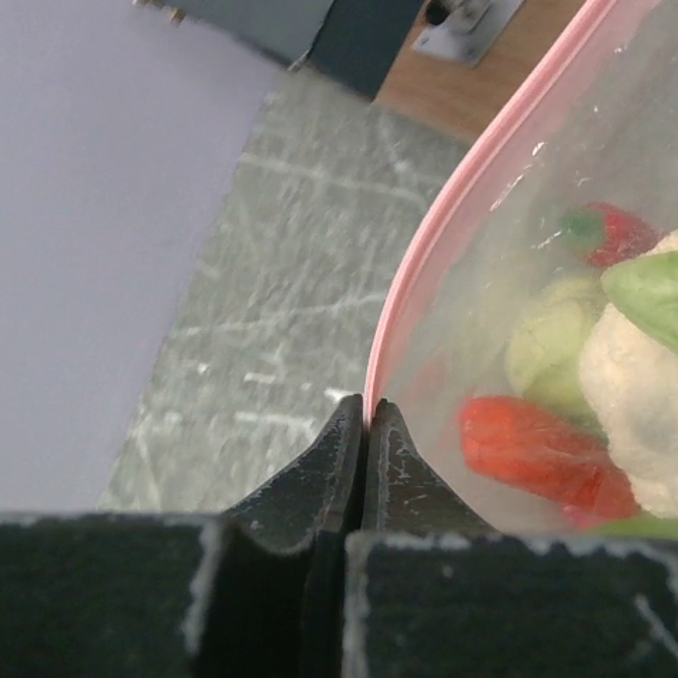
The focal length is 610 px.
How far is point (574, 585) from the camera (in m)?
0.032
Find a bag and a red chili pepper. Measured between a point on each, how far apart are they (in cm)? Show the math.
Bag: at (644, 366), depth ≈ 17.2 cm
Red chili pepper: at (523, 445), depth ≈ 17.5 cm
Gap in the image plane ≈ 4.1 cm
Depth gap = 17.5 - 17.2 = 0.3 cm
Distance = sqrt(gap in the image plane^2 + depth gap^2) = sqrt(4.1^2 + 0.3^2) = 4.1 cm
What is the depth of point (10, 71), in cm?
56.7
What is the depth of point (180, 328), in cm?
69.9
